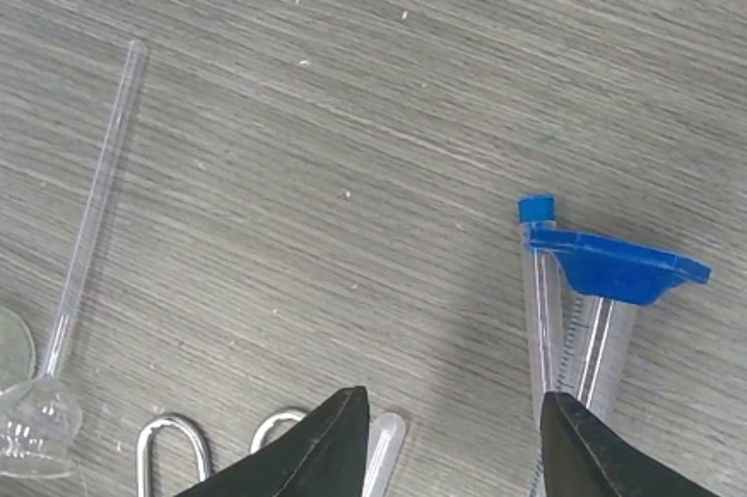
Measured from the fingertips, the blue cap @ (605, 267) is 3.0 in away.
Measured from the fingertips, the pipette @ (33, 424) is 7.5 in away.
